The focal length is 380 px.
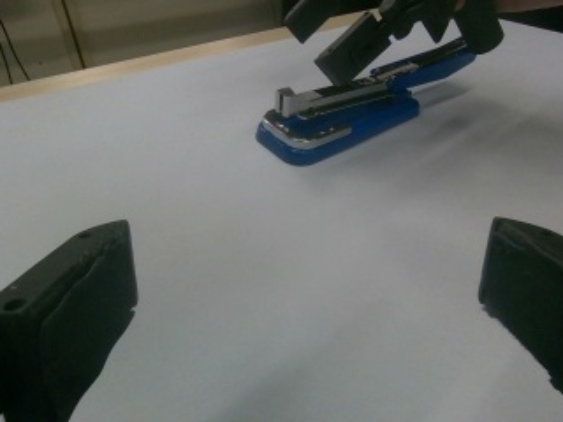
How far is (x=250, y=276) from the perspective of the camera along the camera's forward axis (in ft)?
0.610

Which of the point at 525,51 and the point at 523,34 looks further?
the point at 523,34

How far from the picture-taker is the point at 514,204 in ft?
0.767

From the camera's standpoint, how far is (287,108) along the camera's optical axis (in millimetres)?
250

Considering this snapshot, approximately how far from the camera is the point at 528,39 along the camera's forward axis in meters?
0.468

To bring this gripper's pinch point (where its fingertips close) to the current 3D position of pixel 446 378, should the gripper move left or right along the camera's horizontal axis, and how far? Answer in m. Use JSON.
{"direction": "right", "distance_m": 0.059}

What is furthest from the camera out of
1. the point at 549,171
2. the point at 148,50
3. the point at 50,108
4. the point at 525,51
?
the point at 148,50

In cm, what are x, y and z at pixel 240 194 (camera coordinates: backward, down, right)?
(-23.3, -1.0, -2.5)

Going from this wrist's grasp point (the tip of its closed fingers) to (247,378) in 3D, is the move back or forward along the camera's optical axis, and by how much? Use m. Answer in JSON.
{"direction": "forward", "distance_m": 0.034}

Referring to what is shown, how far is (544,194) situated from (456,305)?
0.119m

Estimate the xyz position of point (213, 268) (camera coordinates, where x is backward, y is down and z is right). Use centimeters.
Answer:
(-18.9, 2.8, -3.4)

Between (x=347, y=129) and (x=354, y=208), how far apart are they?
0.222 ft

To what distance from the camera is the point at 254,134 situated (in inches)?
11.28

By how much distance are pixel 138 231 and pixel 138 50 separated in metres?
1.435

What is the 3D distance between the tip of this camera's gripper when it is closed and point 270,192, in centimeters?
12.4

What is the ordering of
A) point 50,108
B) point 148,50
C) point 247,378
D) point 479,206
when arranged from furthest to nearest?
point 148,50 > point 50,108 > point 479,206 > point 247,378

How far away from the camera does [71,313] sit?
6.6cm

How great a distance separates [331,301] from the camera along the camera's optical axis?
177 mm

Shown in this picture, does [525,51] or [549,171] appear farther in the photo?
[525,51]

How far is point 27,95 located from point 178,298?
0.332 metres

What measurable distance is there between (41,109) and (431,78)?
324 mm

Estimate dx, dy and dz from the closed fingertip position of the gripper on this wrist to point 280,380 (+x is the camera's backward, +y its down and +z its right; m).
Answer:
(-0.035, 0.059, -0.006)

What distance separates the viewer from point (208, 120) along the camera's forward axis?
30.2 centimetres

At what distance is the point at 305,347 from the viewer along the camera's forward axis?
0.522ft

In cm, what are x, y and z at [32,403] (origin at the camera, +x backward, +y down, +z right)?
(-6.0, 3.1, -4.0)

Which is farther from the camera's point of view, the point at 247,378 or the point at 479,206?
the point at 479,206

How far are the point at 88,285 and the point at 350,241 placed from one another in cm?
15.3
